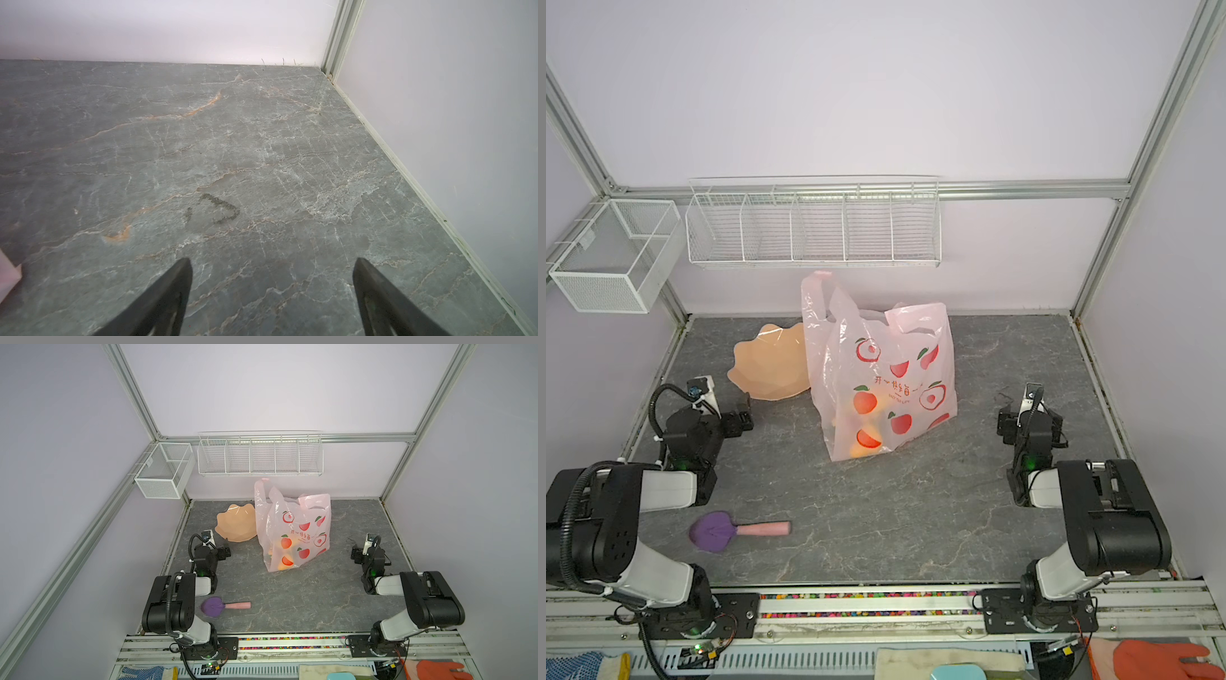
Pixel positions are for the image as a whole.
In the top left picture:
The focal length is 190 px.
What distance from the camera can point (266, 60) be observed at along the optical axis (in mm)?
425

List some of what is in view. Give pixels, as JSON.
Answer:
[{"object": "bag", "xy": [8, 273]}]

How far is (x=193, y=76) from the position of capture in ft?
1.072

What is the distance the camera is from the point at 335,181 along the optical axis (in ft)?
0.728

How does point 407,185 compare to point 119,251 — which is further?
point 407,185

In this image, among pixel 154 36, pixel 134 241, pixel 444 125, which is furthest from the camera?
pixel 154 36

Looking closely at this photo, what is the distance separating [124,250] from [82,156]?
0.397ft

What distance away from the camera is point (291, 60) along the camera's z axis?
44.1 centimetres

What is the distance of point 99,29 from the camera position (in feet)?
1.058

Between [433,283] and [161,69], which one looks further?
[161,69]

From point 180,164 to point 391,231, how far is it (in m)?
0.231

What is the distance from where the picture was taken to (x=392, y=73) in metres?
0.301

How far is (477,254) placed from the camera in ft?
0.623

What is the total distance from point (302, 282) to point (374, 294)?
0.284 feet

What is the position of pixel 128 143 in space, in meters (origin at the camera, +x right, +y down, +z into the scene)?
(-0.166, -0.021, 0.219)

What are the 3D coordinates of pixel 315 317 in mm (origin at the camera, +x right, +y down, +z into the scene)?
(33, 107, 138)

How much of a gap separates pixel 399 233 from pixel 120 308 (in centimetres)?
24.1

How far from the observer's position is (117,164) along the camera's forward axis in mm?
198
